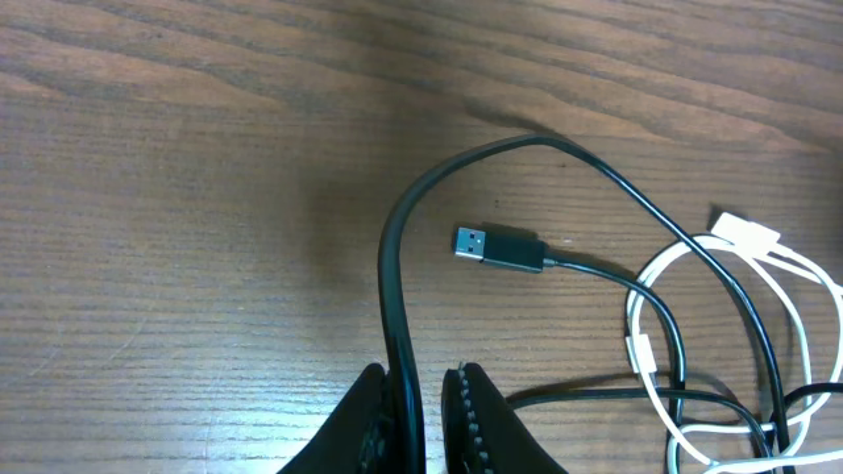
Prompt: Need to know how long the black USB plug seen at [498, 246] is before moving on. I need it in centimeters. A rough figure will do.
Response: Looks like 4 cm.

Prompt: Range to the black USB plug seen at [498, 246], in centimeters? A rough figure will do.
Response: I'd say 19 cm.

